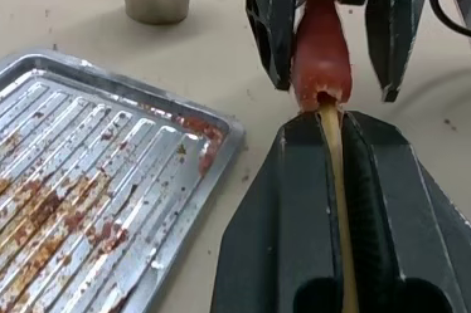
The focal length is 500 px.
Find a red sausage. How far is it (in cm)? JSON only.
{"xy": [320, 63], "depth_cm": 12.7}
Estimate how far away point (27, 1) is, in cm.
36.3
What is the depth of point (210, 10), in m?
0.39
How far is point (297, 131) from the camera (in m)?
0.09
